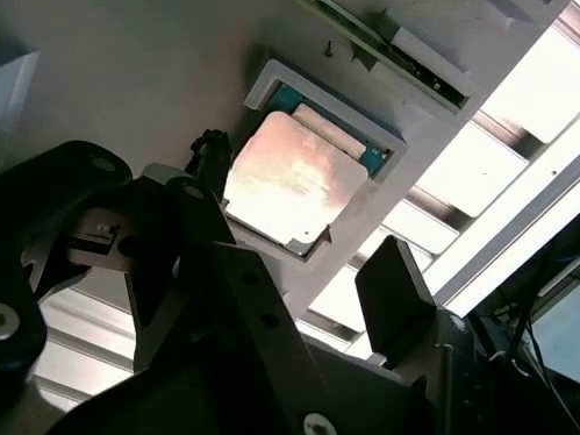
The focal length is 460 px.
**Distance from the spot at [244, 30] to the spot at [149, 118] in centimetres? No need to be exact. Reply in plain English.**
Around 5 cm, point to point.

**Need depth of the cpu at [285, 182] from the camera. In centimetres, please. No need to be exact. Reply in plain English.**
It's 16 cm away.

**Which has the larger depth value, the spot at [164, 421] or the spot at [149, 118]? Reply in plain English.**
The spot at [149, 118] is deeper.

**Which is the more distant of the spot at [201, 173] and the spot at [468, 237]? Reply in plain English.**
The spot at [468, 237] is the farther one.

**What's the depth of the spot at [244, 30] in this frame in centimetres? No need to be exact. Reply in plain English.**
15 cm.

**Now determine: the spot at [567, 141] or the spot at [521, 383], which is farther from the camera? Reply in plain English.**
The spot at [567, 141] sits farther back.

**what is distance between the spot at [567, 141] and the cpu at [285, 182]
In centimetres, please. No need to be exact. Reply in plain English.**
11 cm

